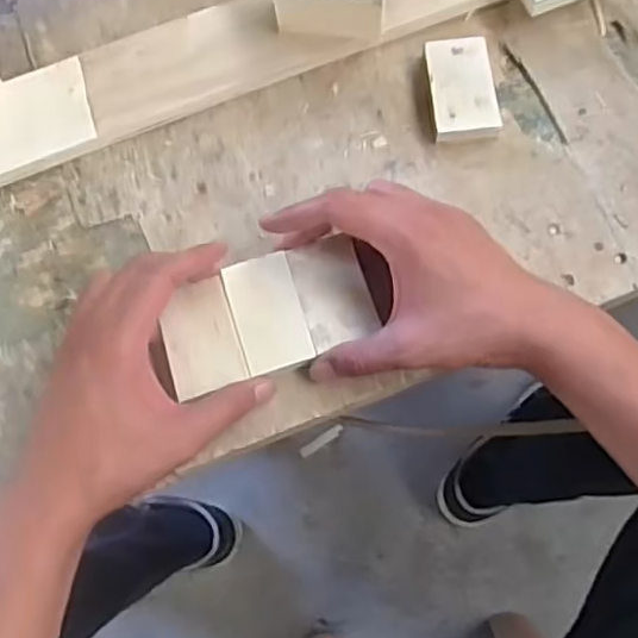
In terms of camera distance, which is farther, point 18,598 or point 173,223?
point 173,223

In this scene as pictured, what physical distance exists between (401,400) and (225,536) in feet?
1.144

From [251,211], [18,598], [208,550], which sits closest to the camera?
[18,598]

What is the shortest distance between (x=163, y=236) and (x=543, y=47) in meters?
0.310

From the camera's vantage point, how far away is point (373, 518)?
118.7cm

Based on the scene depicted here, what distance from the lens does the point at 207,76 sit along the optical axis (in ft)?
1.769

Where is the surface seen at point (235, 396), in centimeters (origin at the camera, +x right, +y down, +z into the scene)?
(-5.0, 4.6, 44.8)

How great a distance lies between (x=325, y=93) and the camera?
1.748 ft

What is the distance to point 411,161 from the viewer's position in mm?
509

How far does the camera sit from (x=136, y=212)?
0.531m

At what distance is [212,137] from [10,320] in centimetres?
19.2

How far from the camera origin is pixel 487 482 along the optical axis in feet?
3.583

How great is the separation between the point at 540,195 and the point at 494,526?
819 millimetres

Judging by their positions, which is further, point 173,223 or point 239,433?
point 173,223

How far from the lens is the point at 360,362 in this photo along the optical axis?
1.455 ft

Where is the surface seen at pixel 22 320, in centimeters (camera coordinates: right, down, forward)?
(-20.6, 0.0, 52.4)

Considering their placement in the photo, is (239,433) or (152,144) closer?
(239,433)

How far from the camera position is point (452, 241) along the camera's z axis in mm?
423

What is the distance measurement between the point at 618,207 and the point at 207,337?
0.937ft

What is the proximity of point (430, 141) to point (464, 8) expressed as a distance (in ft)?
0.367

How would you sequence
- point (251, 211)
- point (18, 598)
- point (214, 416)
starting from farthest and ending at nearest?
point (251, 211) → point (214, 416) → point (18, 598)

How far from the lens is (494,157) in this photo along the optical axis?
0.502 meters

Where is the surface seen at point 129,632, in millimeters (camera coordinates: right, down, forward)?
(-291, 480, 1189)
